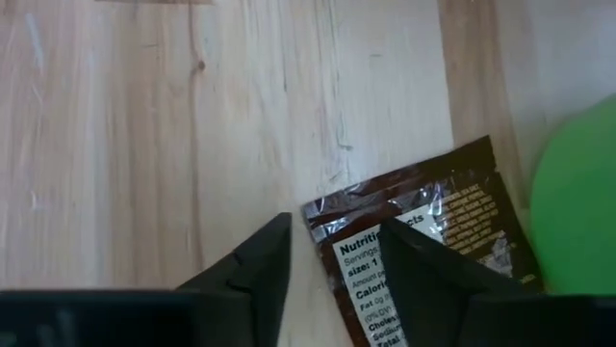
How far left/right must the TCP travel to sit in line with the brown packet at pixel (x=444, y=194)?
right 3.9 centimetres

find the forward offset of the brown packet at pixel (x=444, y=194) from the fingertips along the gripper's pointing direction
about 0.8 centimetres

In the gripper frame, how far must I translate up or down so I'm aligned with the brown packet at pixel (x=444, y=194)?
up 0.9 centimetres

